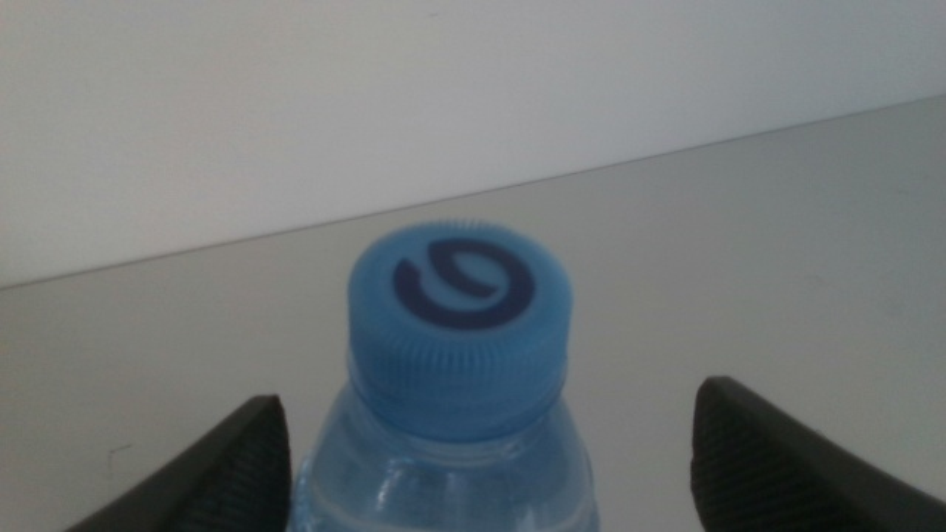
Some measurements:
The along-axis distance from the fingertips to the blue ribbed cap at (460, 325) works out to 19 cm.
